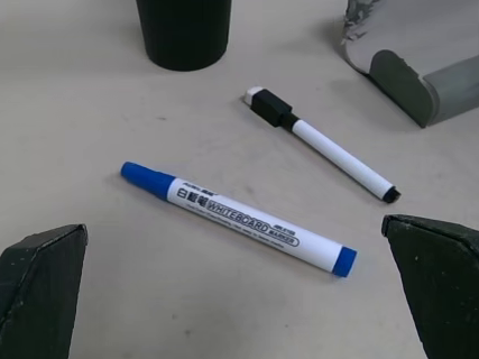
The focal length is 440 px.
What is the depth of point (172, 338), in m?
0.16
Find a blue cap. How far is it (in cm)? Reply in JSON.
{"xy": [152, 181], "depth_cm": 19.6}
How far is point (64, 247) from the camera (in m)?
0.09
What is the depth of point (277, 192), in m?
0.20
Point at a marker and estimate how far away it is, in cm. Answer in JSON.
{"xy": [286, 237], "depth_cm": 17.4}
